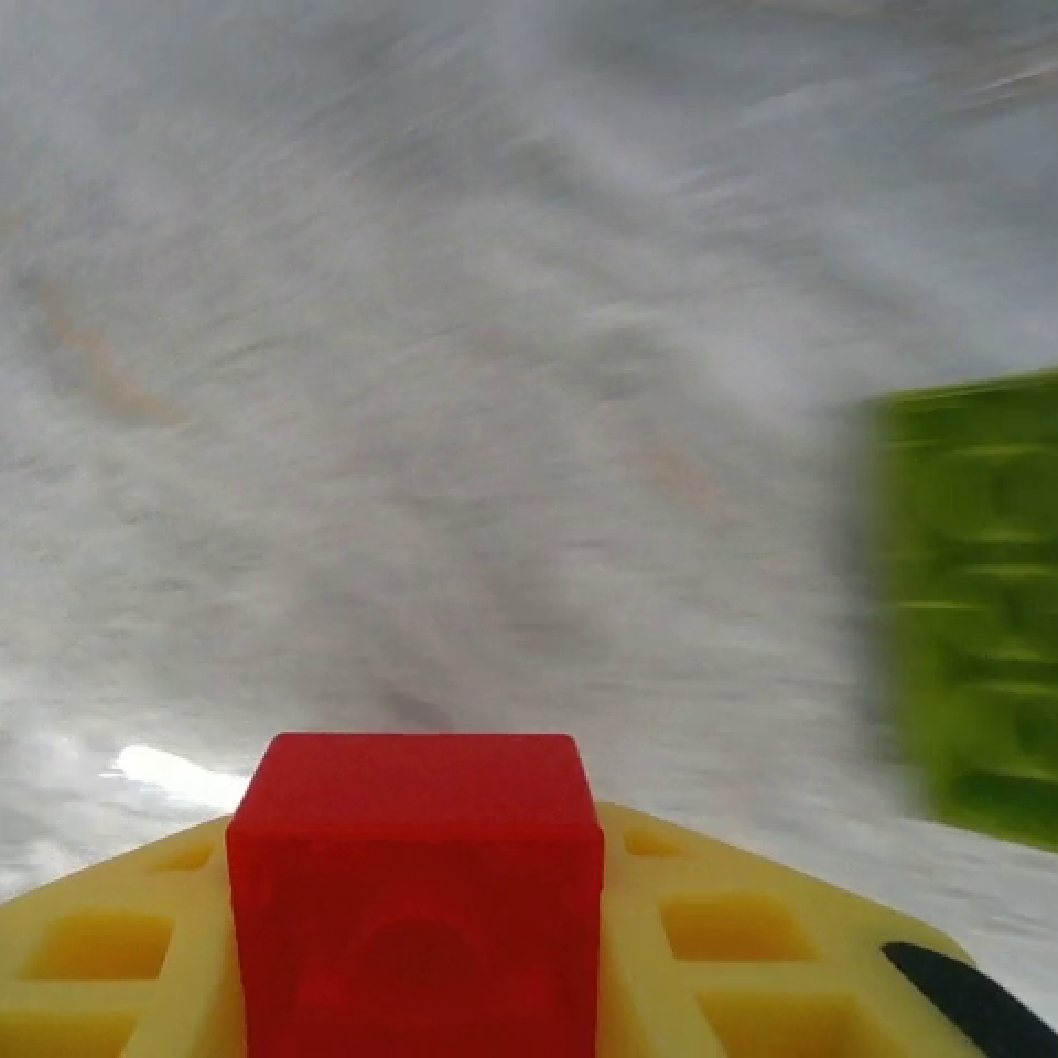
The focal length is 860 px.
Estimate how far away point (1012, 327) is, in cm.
13.4
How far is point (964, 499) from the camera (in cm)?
11.7
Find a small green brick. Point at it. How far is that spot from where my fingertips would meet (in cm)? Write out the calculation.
Where the fingertips would meet: pixel (416, 855), depth ~ 9.3 cm
Small green brick: pixel (992, 474), depth ~ 11.4 cm
Ahead = object depth - fingertip depth = 11.4 - 9.3 = 2.1 cm
Right of the fingertips ~ 7.7 cm
Down from the fingertips ~ -4.3 cm
Total distance = sqrt(ahead**2 + right**2 + down**2) = sqrt(2.1**2 + 7.7**2 + (-4.3)**2) = 9.1 cm
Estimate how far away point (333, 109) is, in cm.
14.0
